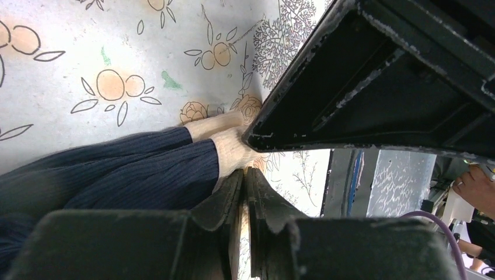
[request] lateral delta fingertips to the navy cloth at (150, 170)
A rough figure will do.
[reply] Left: 4 cm
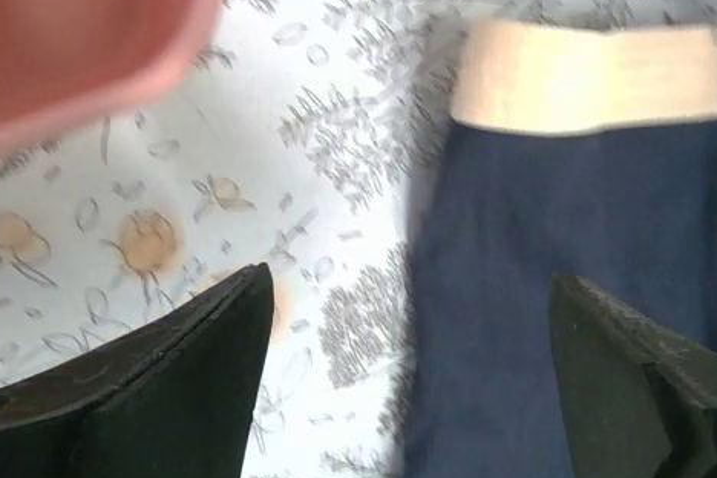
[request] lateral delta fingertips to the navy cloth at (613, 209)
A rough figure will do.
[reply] Right: 8 cm
